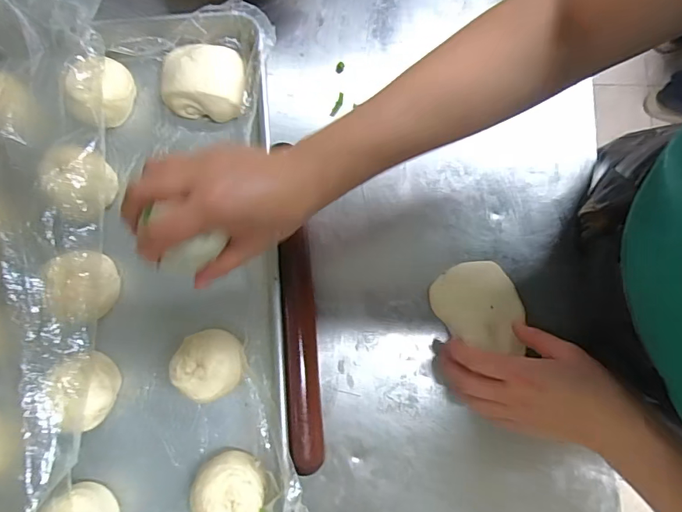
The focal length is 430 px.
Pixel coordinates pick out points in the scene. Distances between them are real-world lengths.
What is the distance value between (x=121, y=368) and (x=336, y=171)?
32.0 centimetres

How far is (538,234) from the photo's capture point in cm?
47.4

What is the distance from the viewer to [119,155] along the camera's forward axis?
0.490m

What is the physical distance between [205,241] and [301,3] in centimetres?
37.7

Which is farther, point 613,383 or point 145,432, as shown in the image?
point 145,432

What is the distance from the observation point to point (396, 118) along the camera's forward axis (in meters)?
0.310

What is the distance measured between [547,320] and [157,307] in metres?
0.442

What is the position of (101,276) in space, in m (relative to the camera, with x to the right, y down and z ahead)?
(-0.239, 0.020, 0.433)

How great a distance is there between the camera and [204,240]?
29.7cm

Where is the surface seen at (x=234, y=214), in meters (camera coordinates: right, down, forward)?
(-0.073, -0.029, 0.300)

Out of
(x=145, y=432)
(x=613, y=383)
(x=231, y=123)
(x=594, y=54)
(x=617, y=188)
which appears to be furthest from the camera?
(x=231, y=123)

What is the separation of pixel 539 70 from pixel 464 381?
0.862ft

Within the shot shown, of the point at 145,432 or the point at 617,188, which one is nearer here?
the point at 617,188

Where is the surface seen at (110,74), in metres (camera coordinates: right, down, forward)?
(-0.251, -0.198, 0.474)

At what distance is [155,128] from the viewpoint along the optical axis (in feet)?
1.642

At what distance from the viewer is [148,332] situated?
46.1 cm

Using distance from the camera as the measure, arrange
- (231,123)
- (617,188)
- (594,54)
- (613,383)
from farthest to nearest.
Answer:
(231,123) > (617,188) > (613,383) > (594,54)

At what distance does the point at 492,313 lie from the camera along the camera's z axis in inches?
16.83

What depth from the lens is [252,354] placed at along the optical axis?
0.430 metres

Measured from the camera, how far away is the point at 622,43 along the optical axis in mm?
289

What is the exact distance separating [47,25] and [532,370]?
0.584 meters

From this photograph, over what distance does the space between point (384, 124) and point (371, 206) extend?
17.0 cm
